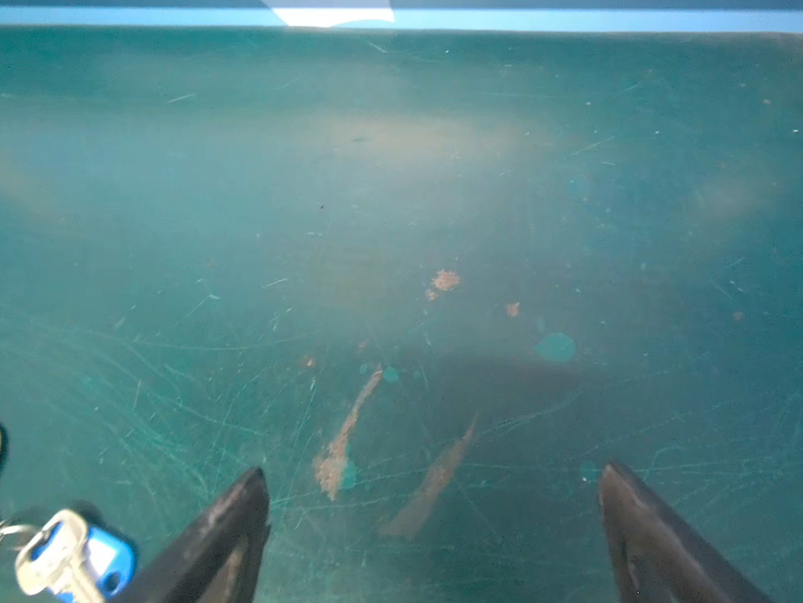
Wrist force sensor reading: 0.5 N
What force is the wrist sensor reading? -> 0.5 N
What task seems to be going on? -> The gripper seems to be moving over a green surface, perhaps to pick up the key near its left finger.
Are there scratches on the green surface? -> Yes, there are many.
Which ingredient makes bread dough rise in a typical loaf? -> Yeast
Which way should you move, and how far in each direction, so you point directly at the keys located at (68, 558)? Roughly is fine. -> Lining up the fingers on the keys located at (68, 558) means moving them 147 mm to the left and 84 mm down.
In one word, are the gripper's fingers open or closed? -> Open
